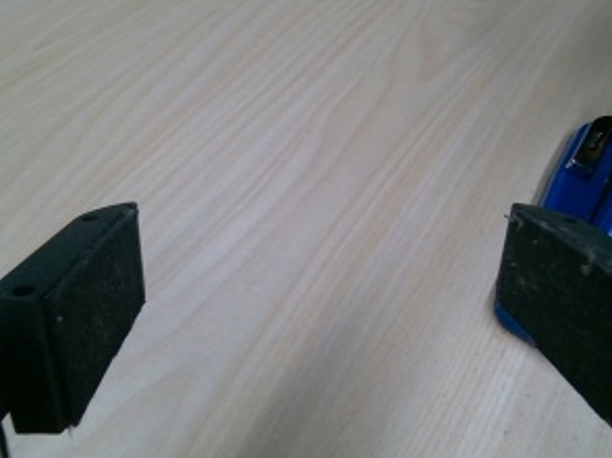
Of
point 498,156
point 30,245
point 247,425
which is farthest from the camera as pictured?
point 498,156

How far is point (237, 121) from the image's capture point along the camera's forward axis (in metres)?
0.231

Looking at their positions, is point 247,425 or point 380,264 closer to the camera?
point 247,425

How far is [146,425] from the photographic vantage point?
0.153 meters

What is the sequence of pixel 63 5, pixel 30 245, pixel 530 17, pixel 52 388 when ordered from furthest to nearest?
1. pixel 530 17
2. pixel 63 5
3. pixel 30 245
4. pixel 52 388

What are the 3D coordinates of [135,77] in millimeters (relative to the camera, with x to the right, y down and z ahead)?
(-93, -83, 243)

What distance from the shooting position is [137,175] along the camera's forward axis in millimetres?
209

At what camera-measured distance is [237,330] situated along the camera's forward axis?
0.570 feet

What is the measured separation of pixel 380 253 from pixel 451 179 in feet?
0.189

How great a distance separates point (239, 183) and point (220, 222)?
0.023 meters

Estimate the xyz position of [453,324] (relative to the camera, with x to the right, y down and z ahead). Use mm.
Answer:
(59, 38, 182)

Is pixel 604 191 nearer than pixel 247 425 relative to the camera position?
No

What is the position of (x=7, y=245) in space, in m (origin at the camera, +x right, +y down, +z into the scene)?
(-0.126, 0.007, 0.185)

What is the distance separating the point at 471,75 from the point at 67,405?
26.3 cm

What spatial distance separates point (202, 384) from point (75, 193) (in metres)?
0.106

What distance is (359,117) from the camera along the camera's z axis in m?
0.239

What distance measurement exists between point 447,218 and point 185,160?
12.6 centimetres

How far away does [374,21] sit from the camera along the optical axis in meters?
0.284

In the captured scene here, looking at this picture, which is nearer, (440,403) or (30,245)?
(440,403)

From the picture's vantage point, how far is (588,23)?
29.9 cm

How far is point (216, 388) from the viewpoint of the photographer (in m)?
0.162

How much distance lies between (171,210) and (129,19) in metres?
0.146

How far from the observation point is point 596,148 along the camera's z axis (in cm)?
21.8
